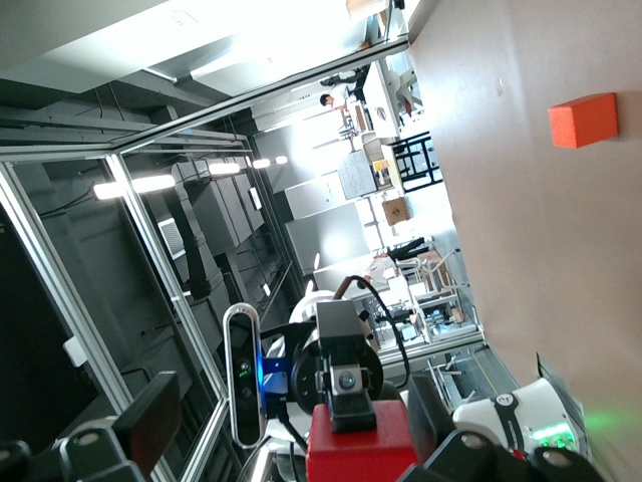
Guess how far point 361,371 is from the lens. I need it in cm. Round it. 28 cm
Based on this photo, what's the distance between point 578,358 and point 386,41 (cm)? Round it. 110 cm
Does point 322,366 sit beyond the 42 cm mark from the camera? nope
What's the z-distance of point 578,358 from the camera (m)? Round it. 0.73 m
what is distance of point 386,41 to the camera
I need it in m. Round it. 1.31 m
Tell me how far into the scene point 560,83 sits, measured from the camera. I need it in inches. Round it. 21 in
